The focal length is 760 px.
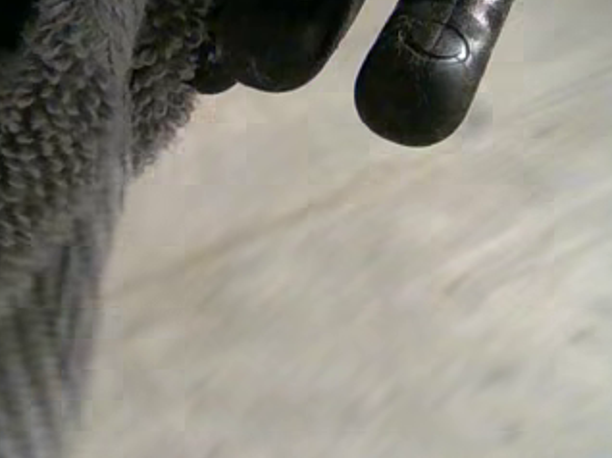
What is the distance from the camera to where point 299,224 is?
688 mm

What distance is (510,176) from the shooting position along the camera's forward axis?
0.79 m

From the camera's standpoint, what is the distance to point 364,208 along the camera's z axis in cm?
71.7

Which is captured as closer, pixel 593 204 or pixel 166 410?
pixel 166 410

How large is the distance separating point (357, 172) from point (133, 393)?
0.994ft

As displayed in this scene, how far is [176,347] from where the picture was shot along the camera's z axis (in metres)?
0.60

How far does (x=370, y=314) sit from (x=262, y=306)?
0.09m

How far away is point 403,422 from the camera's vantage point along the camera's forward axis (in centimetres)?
61.2

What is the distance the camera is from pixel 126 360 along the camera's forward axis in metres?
0.58

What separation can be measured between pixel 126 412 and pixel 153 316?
80 mm

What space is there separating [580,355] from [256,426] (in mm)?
286

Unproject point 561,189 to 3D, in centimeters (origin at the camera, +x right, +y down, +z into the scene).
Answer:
(24.6, -4.1, 79.1)

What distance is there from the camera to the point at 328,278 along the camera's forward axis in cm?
66.6

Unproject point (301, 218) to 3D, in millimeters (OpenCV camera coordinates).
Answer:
(-6, -10, 693)

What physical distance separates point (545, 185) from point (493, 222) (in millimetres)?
81

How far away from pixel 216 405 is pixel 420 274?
0.722 ft

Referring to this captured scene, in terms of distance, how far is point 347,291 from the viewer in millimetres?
664

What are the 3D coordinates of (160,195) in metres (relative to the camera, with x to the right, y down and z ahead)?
(-0.130, -0.030, 0.671)

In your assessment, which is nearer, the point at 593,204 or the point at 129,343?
the point at 129,343

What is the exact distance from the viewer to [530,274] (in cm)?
72.3
